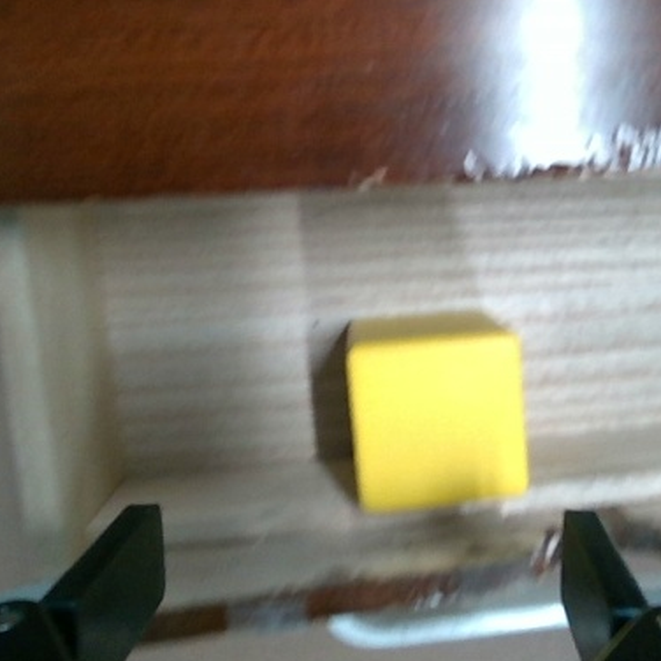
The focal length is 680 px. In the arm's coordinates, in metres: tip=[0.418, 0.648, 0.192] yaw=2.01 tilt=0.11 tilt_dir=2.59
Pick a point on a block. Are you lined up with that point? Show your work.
Block: pixel (435, 382)
Going straight down, the gripper lands at: (364, 472)
Error right in the picture: about 0.021 m
Error up in the picture: about 0.026 m
Picture right, in the arm's axes = (cos(yaw), sin(yaw)) = (cos(2.01), sin(2.01)) = (-0.425, 0.905)
Picture up, in the arm's axes = (-sin(yaw), cos(yaw)) = (-0.905, -0.425)
Move = error right * picture right + error up * picture up = 0.021 * (-0.425, 0.905) + 0.026 * (-0.905, -0.425) = (-0.032, 0.008) m
Target = tip + move = (0.418, 0.648) + (-0.032, 0.008) = (0.386, 0.656) m
Length of the move = sqrt((-0.032)^2 + 0.008^2) = 0.033 m
Lined up (within 0.02 m)? 0.033 >= 0.02, so no
